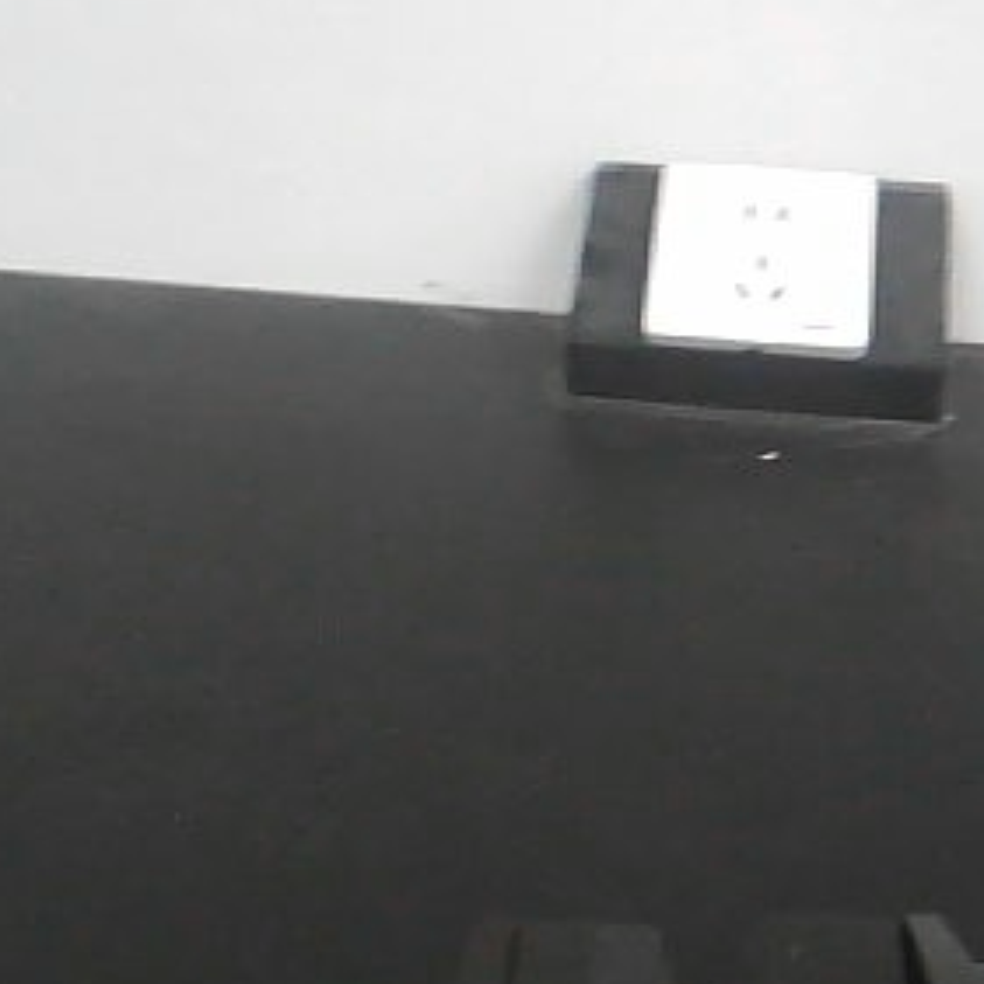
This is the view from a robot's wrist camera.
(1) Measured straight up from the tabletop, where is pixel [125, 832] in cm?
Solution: 0.0 centimeters
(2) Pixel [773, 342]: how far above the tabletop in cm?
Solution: 2.7 centimeters
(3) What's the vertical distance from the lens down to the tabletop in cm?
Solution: 26.7 centimeters
